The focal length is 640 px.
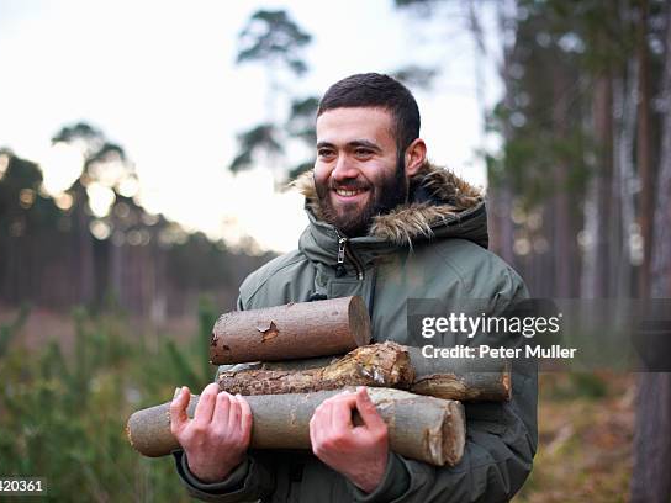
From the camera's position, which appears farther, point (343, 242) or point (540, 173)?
point (540, 173)

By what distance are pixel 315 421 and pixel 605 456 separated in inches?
304

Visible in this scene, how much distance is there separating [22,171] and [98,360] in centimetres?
1221

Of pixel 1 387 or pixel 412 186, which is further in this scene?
pixel 1 387

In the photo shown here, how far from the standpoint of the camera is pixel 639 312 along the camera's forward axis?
171 inches

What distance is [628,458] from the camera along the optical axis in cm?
810

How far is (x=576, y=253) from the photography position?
2930 centimetres

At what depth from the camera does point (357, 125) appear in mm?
2220

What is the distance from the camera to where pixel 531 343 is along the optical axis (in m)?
2.13

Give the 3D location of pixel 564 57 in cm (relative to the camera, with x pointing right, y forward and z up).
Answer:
(670, 1885, 569)

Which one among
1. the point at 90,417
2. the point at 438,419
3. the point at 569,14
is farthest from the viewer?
the point at 569,14

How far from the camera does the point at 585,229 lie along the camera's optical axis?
2739 centimetres

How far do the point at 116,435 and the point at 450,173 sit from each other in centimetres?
482

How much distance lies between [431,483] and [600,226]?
55.3ft

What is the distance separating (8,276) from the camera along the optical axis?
30293 millimetres

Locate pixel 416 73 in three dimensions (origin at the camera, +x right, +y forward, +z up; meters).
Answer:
(1.95, 15.58, 4.31)

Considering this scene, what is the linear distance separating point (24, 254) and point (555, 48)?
26.1m

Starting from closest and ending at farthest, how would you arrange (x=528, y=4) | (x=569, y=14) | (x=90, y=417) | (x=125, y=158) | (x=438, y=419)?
(x=438, y=419), (x=90, y=417), (x=569, y=14), (x=528, y=4), (x=125, y=158)

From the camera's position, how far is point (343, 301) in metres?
1.96

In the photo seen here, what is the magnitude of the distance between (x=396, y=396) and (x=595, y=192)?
1728 cm

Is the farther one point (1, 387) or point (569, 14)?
point (569, 14)

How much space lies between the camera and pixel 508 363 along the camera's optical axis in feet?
6.43

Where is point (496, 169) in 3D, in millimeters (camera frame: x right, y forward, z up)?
(2981, 11920, 1519)
